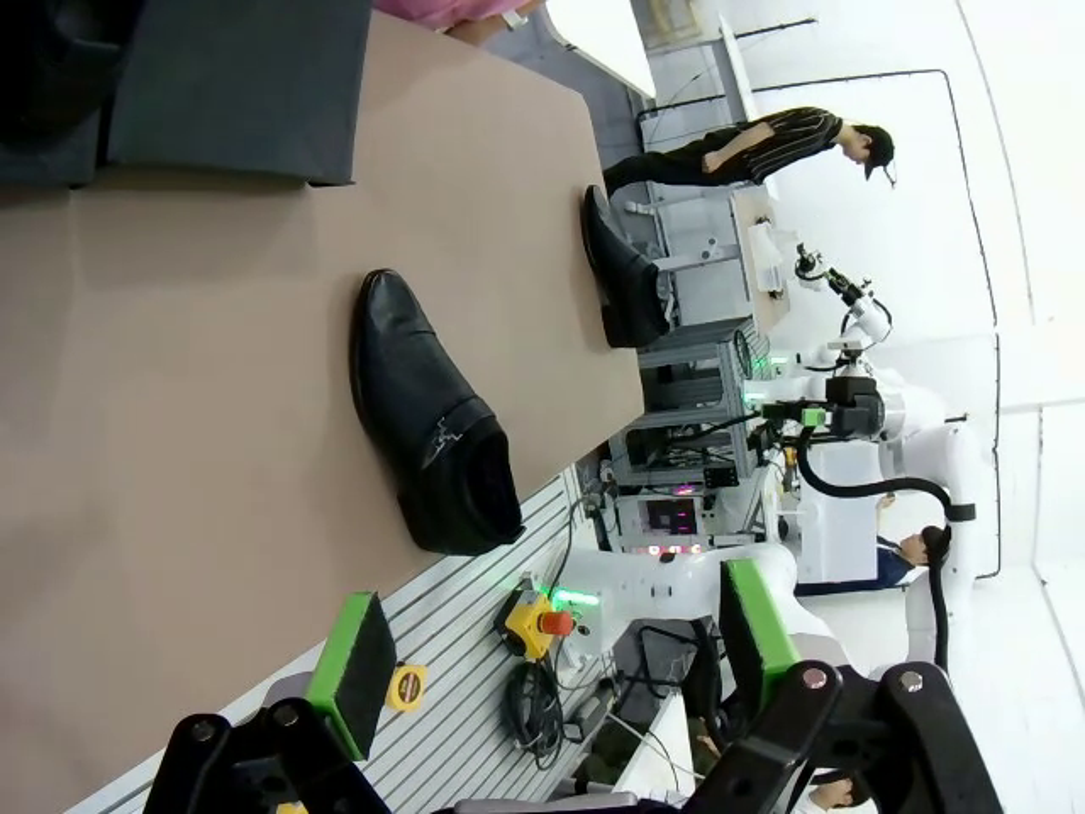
Side to side, the width of the shoe located at (x=443, y=441) is about 4 in.
From the viewpoint of this photo, the shoe located at (x=443, y=441) is 20 in away.
The overall length of the shoe located at (x=443, y=441) works out to 11 in.
